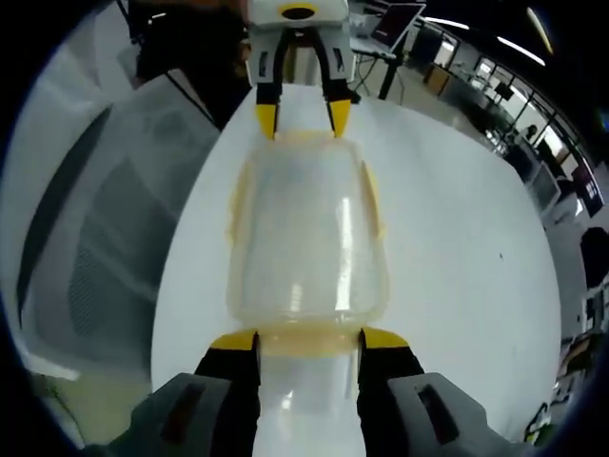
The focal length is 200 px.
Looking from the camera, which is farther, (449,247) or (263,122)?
(449,247)

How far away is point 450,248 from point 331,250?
223 mm

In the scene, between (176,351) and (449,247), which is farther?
(449,247)

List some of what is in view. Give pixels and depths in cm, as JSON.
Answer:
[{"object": "container", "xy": [306, 228], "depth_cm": 19.4}, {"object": "end latch", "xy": [308, 339], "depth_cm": 10.8}]

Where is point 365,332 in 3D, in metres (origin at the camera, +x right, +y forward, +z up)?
(0.031, 0.094, -0.052)

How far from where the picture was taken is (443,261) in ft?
0.830

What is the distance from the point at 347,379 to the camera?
17.2cm

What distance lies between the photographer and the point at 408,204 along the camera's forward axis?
293mm

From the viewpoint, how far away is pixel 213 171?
0.914 feet

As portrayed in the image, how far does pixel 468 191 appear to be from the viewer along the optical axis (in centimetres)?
34.7

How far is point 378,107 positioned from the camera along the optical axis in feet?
1.502

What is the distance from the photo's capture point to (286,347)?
106 mm

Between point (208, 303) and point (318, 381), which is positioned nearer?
point (318, 381)

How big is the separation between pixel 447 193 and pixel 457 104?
496.4 cm

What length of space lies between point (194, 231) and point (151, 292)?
10.4cm

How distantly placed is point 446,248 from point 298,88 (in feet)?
1.739

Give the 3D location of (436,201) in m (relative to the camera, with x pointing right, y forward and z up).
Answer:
(0.233, 0.308, 0.059)

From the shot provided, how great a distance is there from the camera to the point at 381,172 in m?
0.317
